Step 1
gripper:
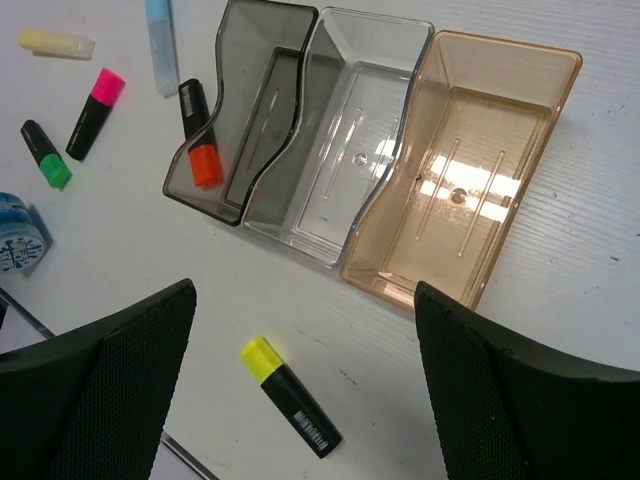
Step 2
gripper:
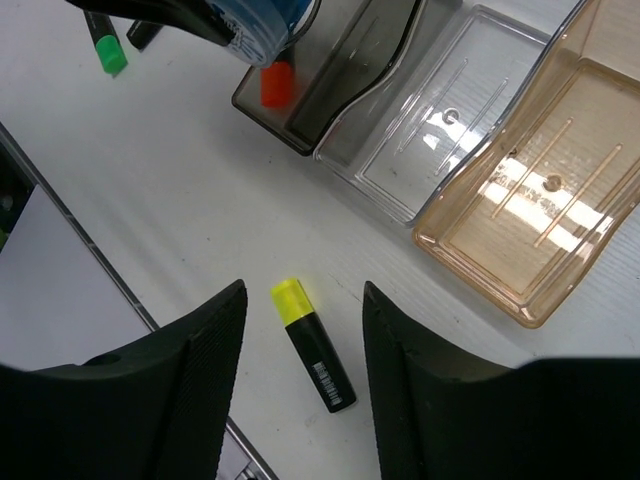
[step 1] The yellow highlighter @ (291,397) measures 0.03 m across.
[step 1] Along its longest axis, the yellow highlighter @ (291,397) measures 0.11 m.
